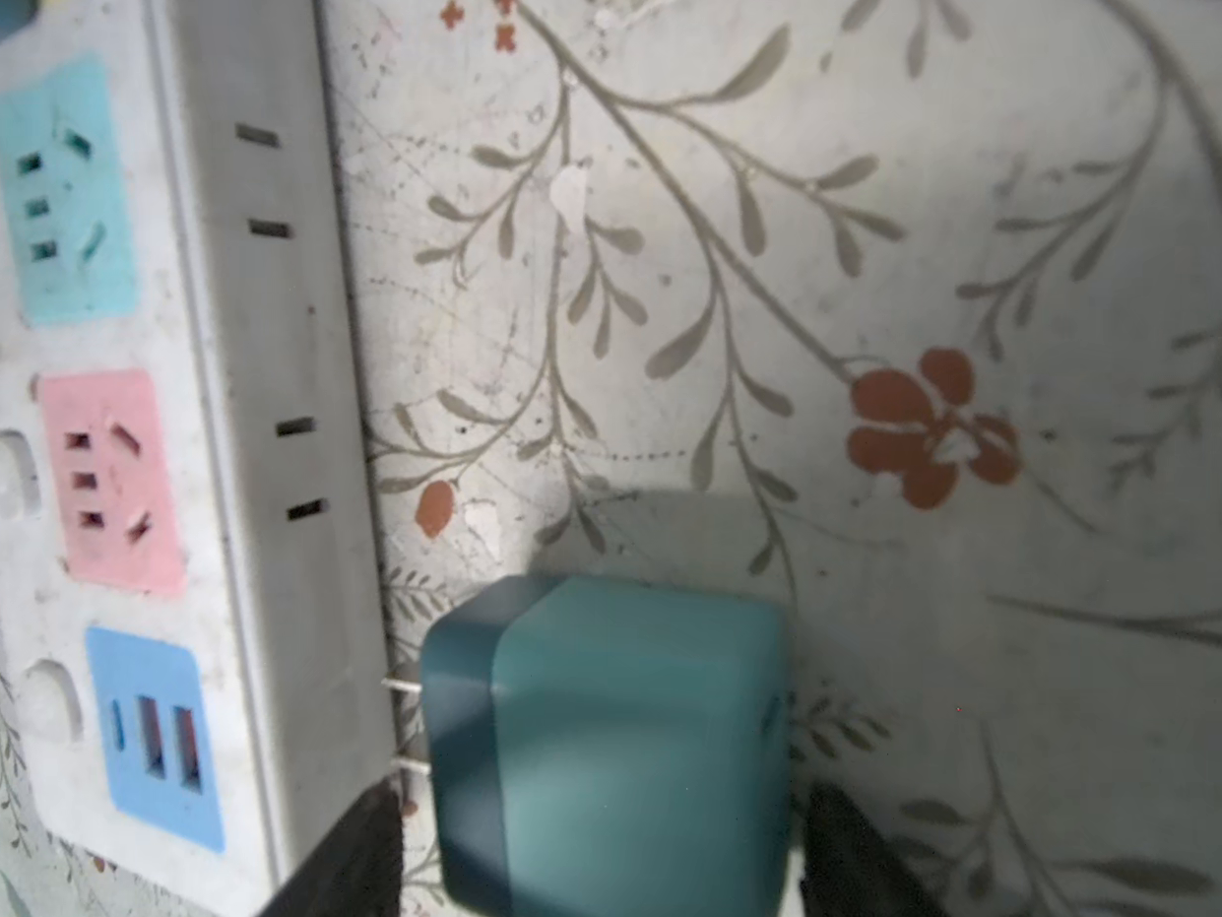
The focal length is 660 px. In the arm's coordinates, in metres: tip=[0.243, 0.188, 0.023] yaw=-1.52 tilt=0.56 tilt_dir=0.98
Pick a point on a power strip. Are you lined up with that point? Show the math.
Power strip: pixel (123, 145)
Spot straight below the gripper: (597, 822)
Offset right in the picture ≈ -0.067 m
Offset up in the picture ≈ 0.089 m
Picture right, in the arm's axes = (cos(yaw), sin(yaw)) = (cos(-1.52), sin(-1.52)) = (0.051, -0.999)
Picture up, in the arm's axes = (-sin(yaw), cos(yaw)) = (0.999, 0.051)
Move = offset right * picture right + offset up * picture up = -0.067 * (0.051, -0.999) + 0.089 * (0.999, 0.051) = (0.085, 0.071) m
Goal = tip + move = (0.243, 0.188) + (0.085, 0.071) = (0.328, 0.259) m
Distance to move = sqrt(0.085^2 + 0.071^2) = 0.111 m
Lined up (within 0.02 m)? 0.111 >= 0.02, so no
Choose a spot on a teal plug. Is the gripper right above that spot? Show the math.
Teal plug: pixel (603, 694)
Spot straight below the gripper: (597, 822)
Offset right in the picture ≈ 0.006 m
Offset up in the picture ≈ 0.025 m
Picture right, in the arm's axes = (cos(yaw), sin(yaw)) = (cos(-1.52), sin(-1.52)) = (0.051, -0.999)
Picture up, in the arm's axes = (-sin(yaw), cos(yaw)) = (0.999, 0.051)
Move = offset right * picture right + offset up * picture up = 0.006 * (0.051, -0.999) + 0.025 * (0.999, 0.051) = (0.025, -0.005) m
Goal = tip + move = (0.243, 0.188) + (0.025, -0.005) = (0.268, 0.183) m
Distance to move = sqrt(0.025^2 + (-0.005)^2) = 0.025 m
Lined up (within 0.02 m)? 0.025 >= 0.02, so no
